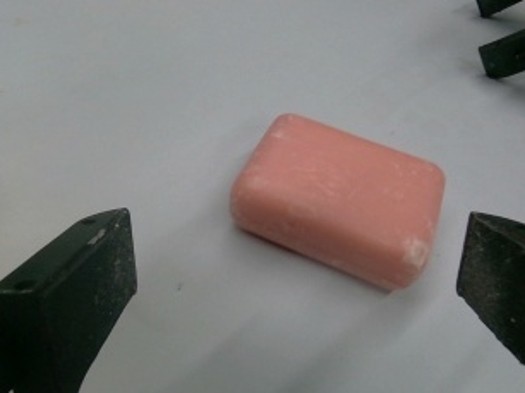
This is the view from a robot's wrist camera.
Looking at the picture, what's the actual width of the soap @ (338, 199)? I need it in millimeters. A rough figure will do.
74mm
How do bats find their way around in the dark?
Many bats make high-pitched calls and listen for the echoes.
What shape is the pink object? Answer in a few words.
Rectangular block with rounded corners
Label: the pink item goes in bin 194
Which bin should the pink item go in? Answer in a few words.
Bin 194
How much distance separates the camera from the soap @ (338, 199)? I need it in millimeters. A rough figure will do.
138mm
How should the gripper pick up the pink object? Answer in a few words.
Grip it gently but firmly by opposite sides
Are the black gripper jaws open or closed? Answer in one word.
Open
